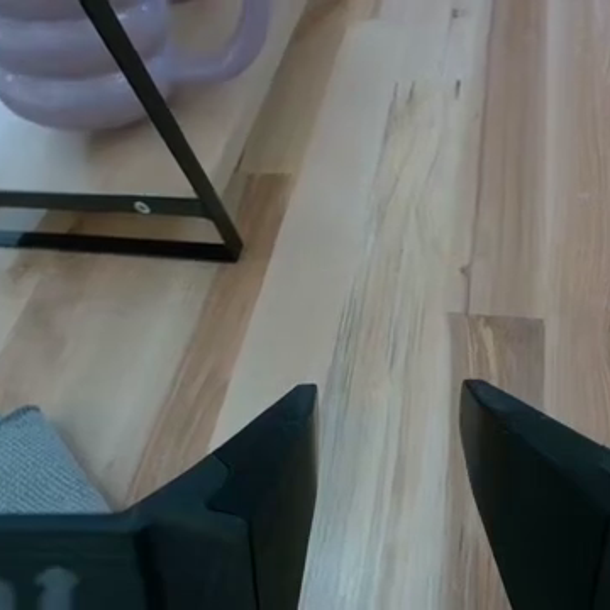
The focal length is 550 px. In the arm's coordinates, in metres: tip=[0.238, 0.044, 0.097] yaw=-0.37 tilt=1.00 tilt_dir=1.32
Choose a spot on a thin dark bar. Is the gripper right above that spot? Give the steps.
Thin dark bar: at (117, 41)
Going straight down, the gripper lands at: (417, 541)
Gap right in the image ≈ -0.082 m
Gap up in the image ≈ 0.131 m
Image right, in the arm's axes = (cos(yaw), sin(yaw)) = (cos(-0.37), sin(-0.37)) = (0.932, -0.362)
Image up, in the arm's axes = (-sin(yaw), cos(yaw)) = (0.362, 0.932)
Move = gap right × image right + gap up × image up = -0.082 × (0.932, -0.362) + 0.131 × (0.362, 0.932) = (-0.029, 0.152) m
Target = tip + move = (0.238, 0.044) + (-0.029, 0.152) = (0.209, 0.196) m
Length of the move = √((-0.029)² + 0.152²) = 0.155 m
Lined up (within 0.02 m)? 0.155 ≥ 0.02, so no
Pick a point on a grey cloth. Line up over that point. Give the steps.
Grey cloth: at (16, 473)
Going straight down, the gripper lands at: (417, 541)
Gap right in the image ≈ -0.148 m
Gap up in the image ≈ 0.022 m
Image right, in the arm's axes = (cos(yaw), sin(yaw)) = (cos(-0.37), sin(-0.37)) = (0.932, -0.362)
Image up, in the arm's axes = (-sin(yaw), cos(yaw)) = (0.362, 0.932)
Move = gap right × image right + gap up × image up = -0.148 × (0.932, -0.362) + 0.022 × (0.362, 0.932) = (-0.130, 0.074) m
Target = tip + move = (0.238, 0.044) + (-0.130, 0.074) = (0.108, 0.118) m
Length of the move = √((-0.130)² + 0.074²) = 0.150 m
Already lined up (within 0.02 m)? 0.150 ≥ 0.02, so no
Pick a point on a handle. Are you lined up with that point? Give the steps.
Handle: at (192, 70)
Going straight down, the gripper lands at: (417, 541)
Gap right in the image ≈ -0.089 m
Gap up in the image ≈ 0.205 m
Image right, in the arm's axes = (cos(yaw), sin(yaw)) = (cos(-0.37), sin(-0.37)) = (0.932, -0.362)
Image up, in the arm's axes = (-sin(yaw), cos(yaw)) = (0.362, 0.932)
Move = gap right × image right + gap up × image up = -0.089 × (0.932, -0.362) + 0.205 × (0.362, 0.932) = (-0.009, 0.223) m
Target = tip + move = (0.238, 0.044) + (-0.009, 0.223) = (0.229, 0.267) m
Length of the move = √((-0.009)² + 0.223²) = 0.223 m
Lined up (within 0.02 m)? 0.223 ≥ 0.02, so no
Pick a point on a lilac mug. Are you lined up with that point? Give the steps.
Lilac mug: at (61, 85)
Going straight down, the gripper lands at: (417, 541)
Gap right in the image ≈ -0.137 m
Gap up in the image ≈ 0.174 m
Image right, in the arm's axes = (cos(yaw), sin(yaw)) = (cos(-0.37), sin(-0.37)) = (0.932, -0.362)
Image up, in the arm's axes = (-sin(yaw), cos(yaw)) = (0.362, 0.932)
Move = gap right × image right + gap up × image up = -0.137 × (0.932, -0.362) + 0.174 × (0.362, 0.932) = (-0.065, 0.212) m
Target = tip + move = (0.238, 0.044) + (-0.065, 0.212) = (0.173, 0.256) m
Length of the move = √((-0.065)² + 0.212²) = 0.222 m
Lined up (within 0.02 m)? 0.222 ≥ 0.02, so no
